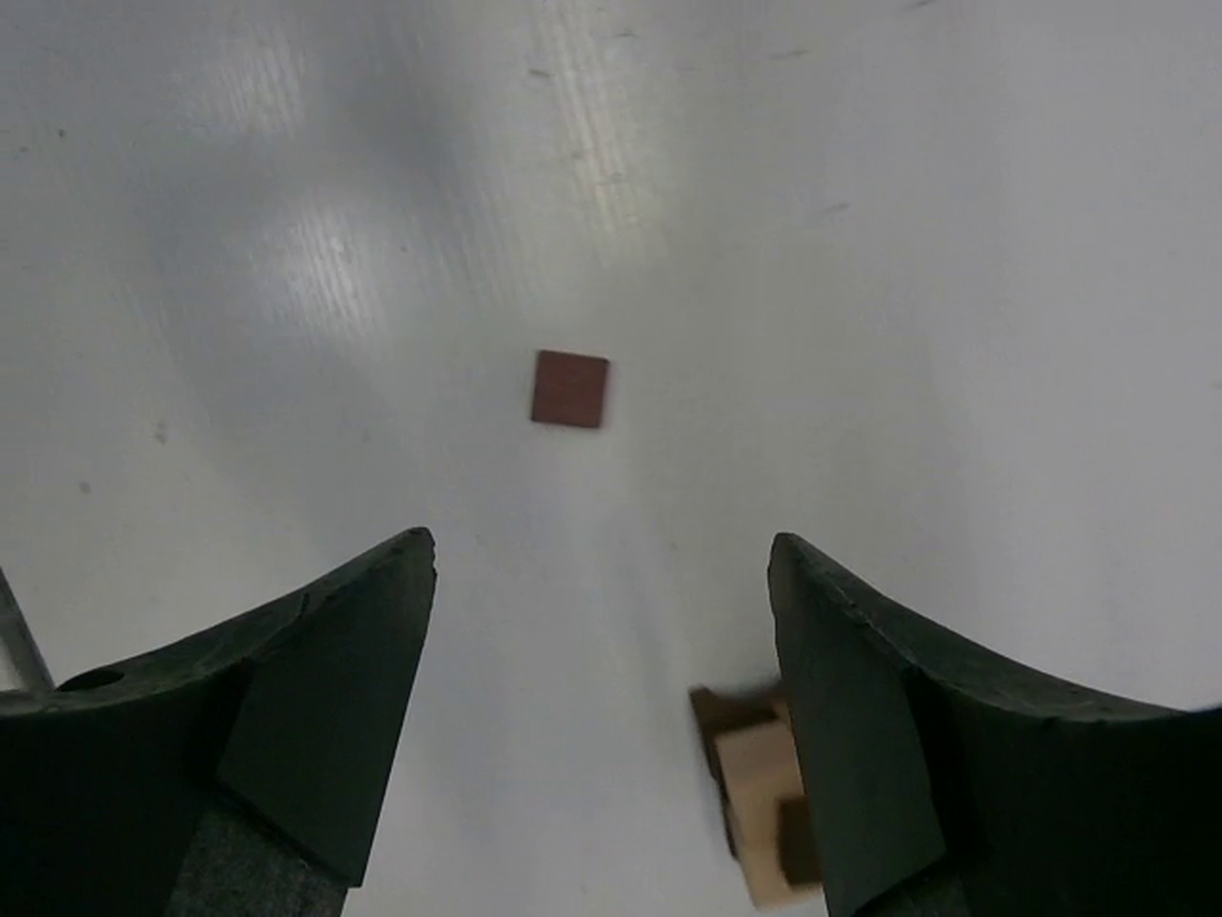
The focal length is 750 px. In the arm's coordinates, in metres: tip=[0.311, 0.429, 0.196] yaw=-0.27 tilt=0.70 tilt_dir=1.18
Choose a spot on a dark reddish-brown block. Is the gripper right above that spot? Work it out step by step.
Dark reddish-brown block: pixel (569, 383)
Where the gripper would land: (574, 424)
Error right in the image: about -0.002 m
Error up in the image: about 0.017 m
Image right, in the arm's axes = (cos(yaw), sin(yaw)) = (cos(-0.27), sin(-0.27)) = (0.964, -0.267)
Image up, in the arm's axes = (-sin(yaw), cos(yaw)) = (0.267, 0.964)
Move = error right * image right + error up * image up = -0.002 * (0.964, -0.267) + 0.017 * (0.267, 0.964) = (0.003, 0.017) m
Target = tip + move = (0.311, 0.429) + (0.003, 0.017) = (0.314, 0.446) m
Distance to move = sqrt(0.003^2 + 0.017^2) = 0.017 m
Lined up (within 0.02 m)? 0.017 < 0.02, so yes
